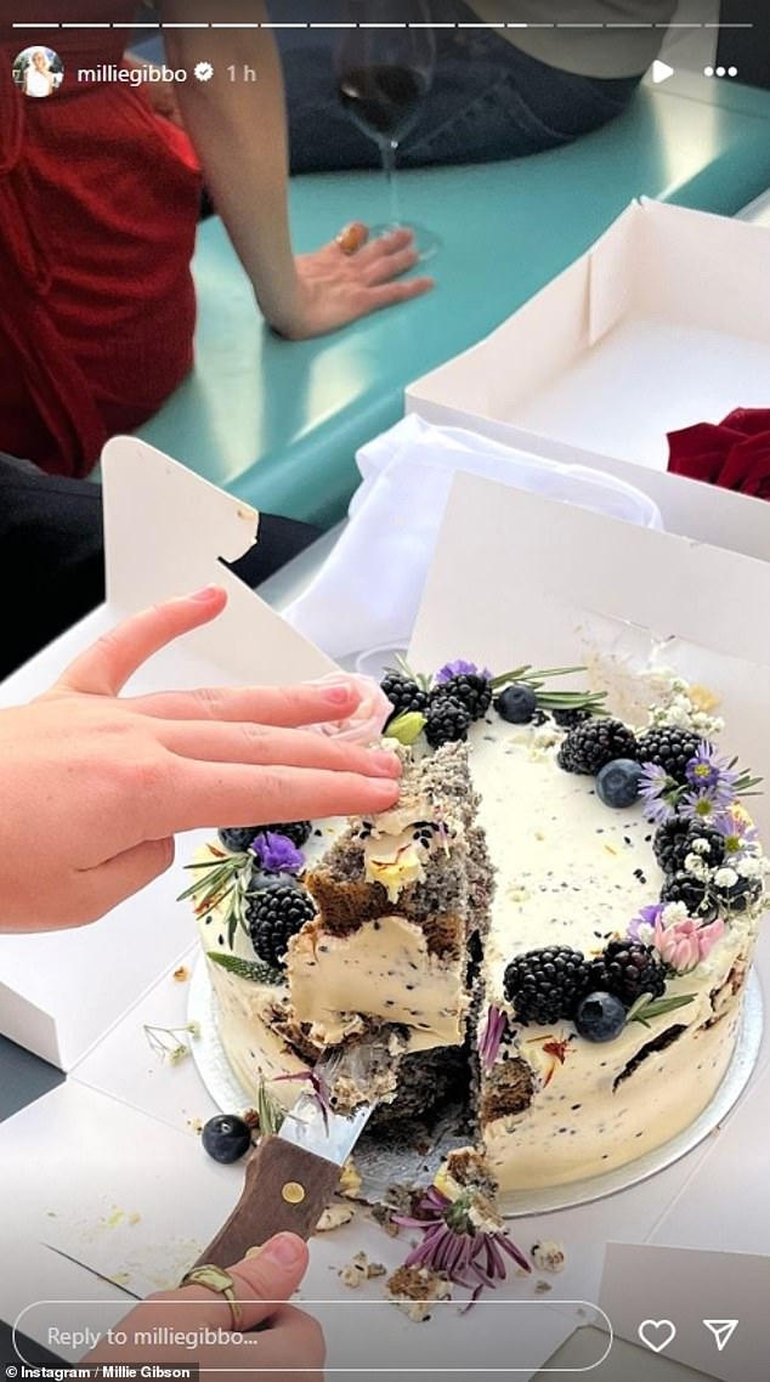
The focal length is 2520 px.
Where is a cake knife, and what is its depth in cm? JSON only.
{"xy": [293, 1170], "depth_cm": 81.7}
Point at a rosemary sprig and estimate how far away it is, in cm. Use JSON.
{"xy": [222, 889], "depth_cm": 89.8}
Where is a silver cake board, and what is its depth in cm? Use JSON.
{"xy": [426, 1164], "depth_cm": 88.4}
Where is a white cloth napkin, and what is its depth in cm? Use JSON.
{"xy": [413, 522], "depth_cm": 108.6}
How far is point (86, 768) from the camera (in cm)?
77.4
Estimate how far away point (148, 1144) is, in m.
0.897
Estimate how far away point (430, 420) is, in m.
1.118
